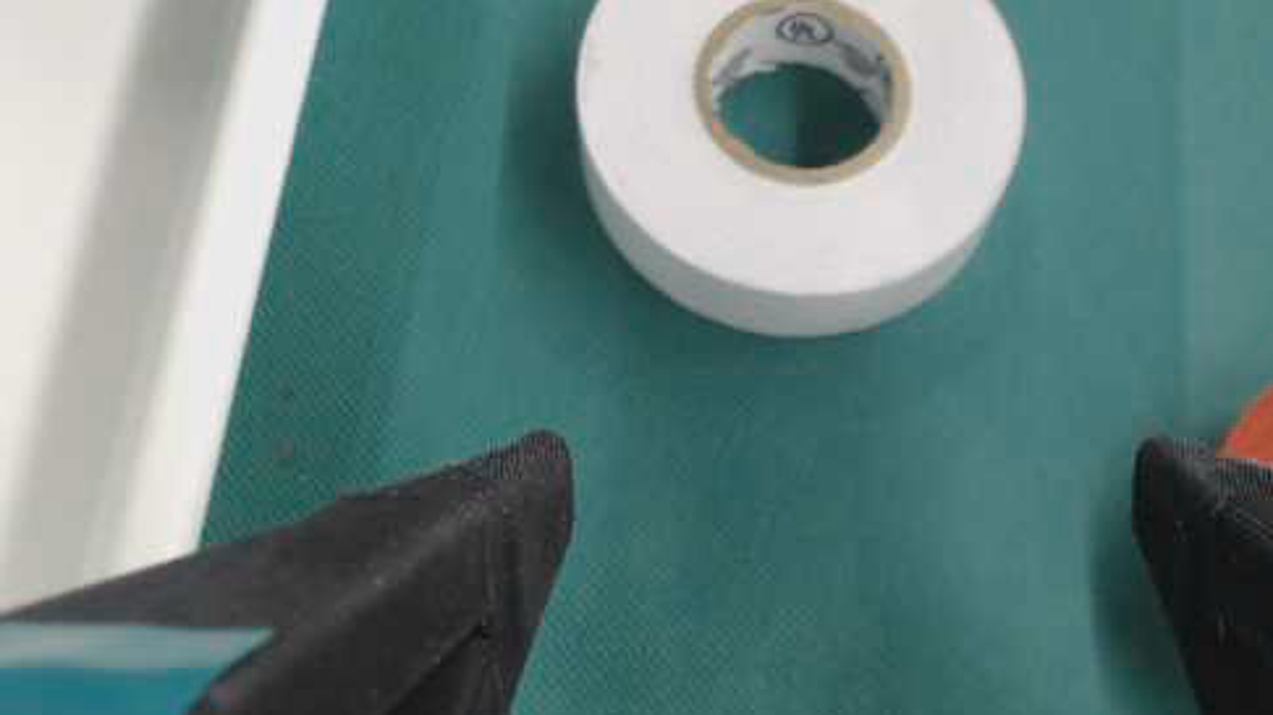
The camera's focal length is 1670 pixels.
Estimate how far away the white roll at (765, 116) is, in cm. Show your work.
Physical span ≈ 7.3 cm
Edges: (580, 116), (1022, 116)
Span in pixels = 1022 - 580 = 442 px
Depth = focal length × physical span / span in pixels = 1670 × 7.3 / 442 = 27.6 cm
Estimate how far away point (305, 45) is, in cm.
24.6
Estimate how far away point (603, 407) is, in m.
0.273
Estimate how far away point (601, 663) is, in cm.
25.9
